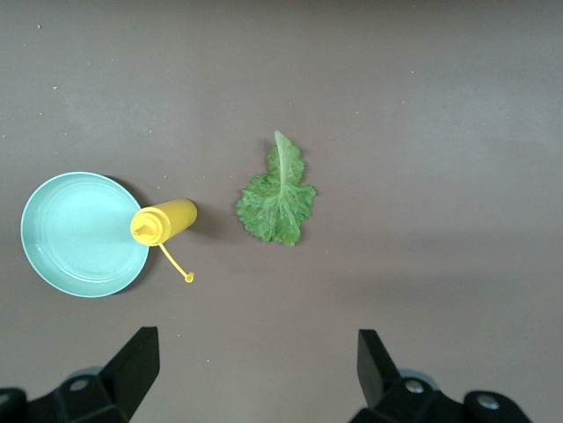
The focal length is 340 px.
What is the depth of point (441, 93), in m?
0.517
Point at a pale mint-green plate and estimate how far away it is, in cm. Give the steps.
Pixel: (81, 247)
Edge pixels: (69, 172), (96, 296)
Apparent size = sqrt((96 - 69)^2 + (296 - 172)^2) = 127 px
Actual size ≈ 19.8 cm
Distance = focal length * actual size / apparent size = 340 * 19.8 / 127 = 53.0 cm
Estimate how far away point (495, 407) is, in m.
0.092
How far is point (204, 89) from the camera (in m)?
0.515
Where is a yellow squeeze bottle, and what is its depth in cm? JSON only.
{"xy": [155, 224], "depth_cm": 39.1}
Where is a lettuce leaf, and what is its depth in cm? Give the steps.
Pixel: (274, 204)
Edge pixels: (257, 237), (302, 160)
Apparent size = sqrt((302 - 257)^2 + (237 - 160)^2) = 89 px
Actual size ≈ 13.9 cm
Distance = focal length * actual size / apparent size = 340 * 13.9 / 89 = 53.1 cm
